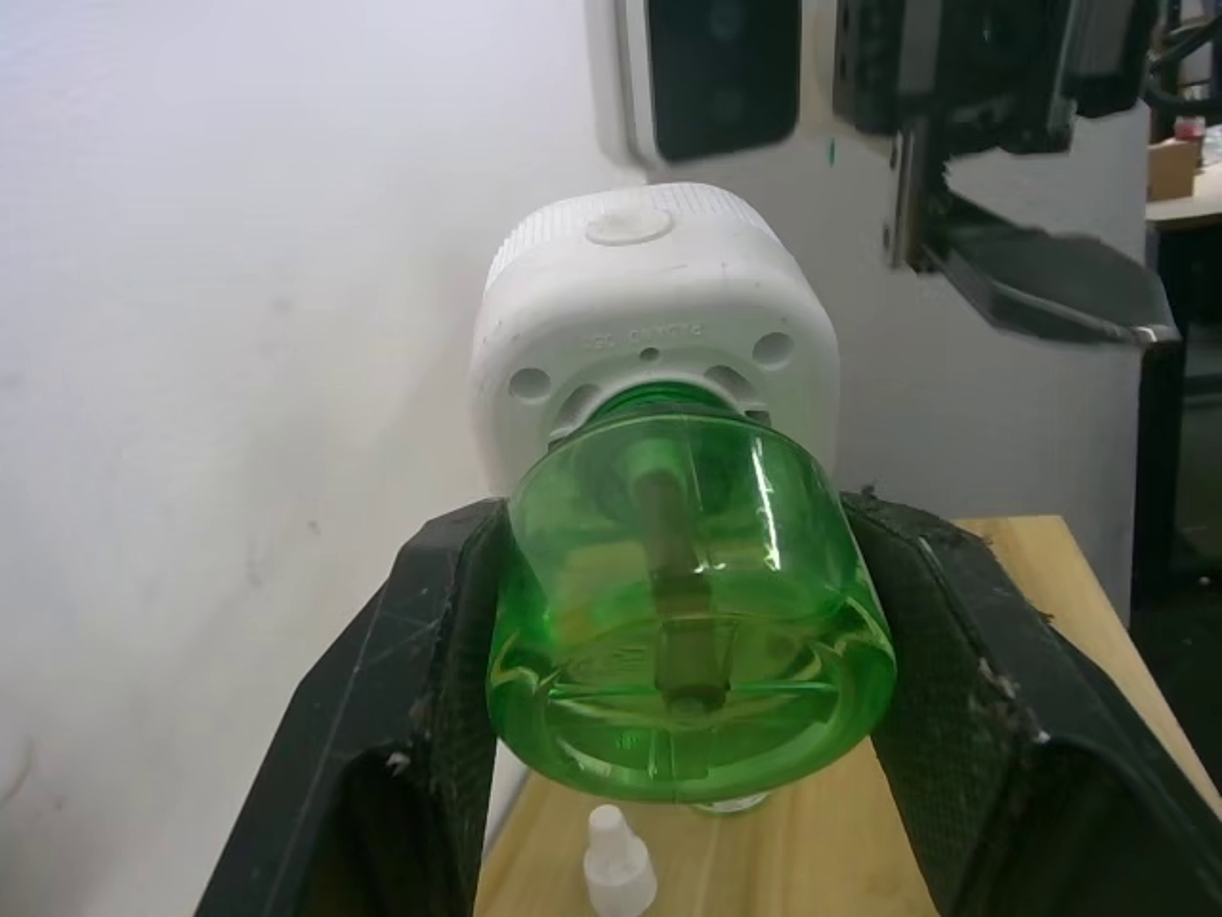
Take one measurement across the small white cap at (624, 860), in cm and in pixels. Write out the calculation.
Actual size ≈ 2.5 cm
Opposite edges: (583, 860), (650, 860)
Size in the image = 650 − 583 = 67 px
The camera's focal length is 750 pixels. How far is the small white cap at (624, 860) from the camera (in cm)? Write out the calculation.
Distance = focal length × actual size / size in the image = 750 × 2.5 / 67 = 28.0 cm
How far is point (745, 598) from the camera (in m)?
0.071
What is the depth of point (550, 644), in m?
0.074
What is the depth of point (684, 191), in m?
0.116
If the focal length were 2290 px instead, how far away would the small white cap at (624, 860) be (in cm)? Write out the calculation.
Distance = focal length × actual size / size in the image = 2290 × 2.5 / 67 = 85.4 cm
